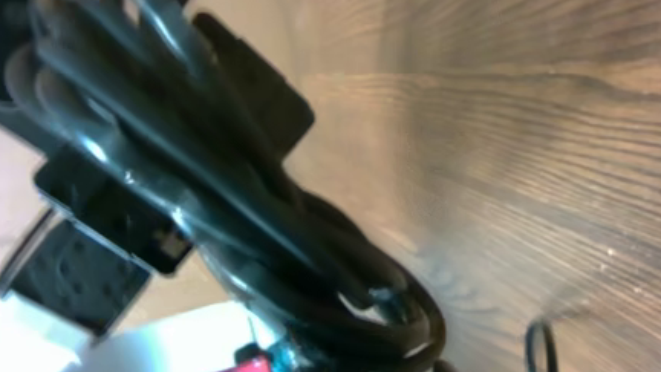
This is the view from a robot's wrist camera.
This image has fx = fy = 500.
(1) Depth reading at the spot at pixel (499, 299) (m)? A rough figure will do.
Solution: about 0.32 meters
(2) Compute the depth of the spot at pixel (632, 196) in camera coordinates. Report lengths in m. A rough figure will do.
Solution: about 0.19 meters
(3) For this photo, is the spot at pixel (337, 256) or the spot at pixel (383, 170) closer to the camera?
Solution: the spot at pixel (337, 256)
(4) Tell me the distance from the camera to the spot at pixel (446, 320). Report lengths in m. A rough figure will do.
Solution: about 0.42 meters
